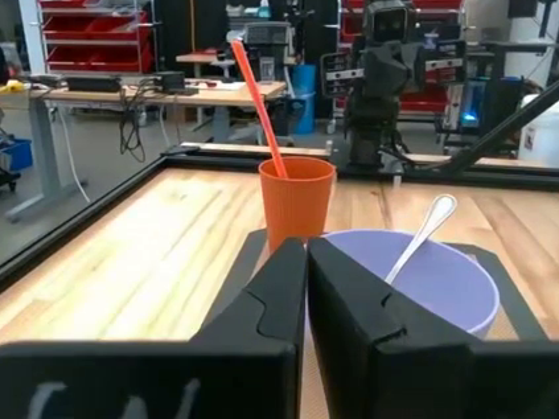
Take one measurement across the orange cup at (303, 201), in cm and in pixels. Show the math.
True span ≈ 6.6 cm
Edge pixels: (265, 206), (328, 198)
Apparent span = sqrt((328 - 265)^2 + (206 - 198)^2) = 64 px
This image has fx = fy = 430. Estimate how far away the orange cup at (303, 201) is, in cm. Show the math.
Distance from the camera = focal length * true span / apparent span = 430 * 6.6 / 64 = 44.3 cm
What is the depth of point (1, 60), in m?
2.39
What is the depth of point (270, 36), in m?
3.46
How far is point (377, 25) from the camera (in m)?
0.56
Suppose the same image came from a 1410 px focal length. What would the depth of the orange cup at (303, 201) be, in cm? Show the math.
Distance from the camera = focal length * true span / apparent span = 1410 * 6.6 / 64 = 145.4 cm
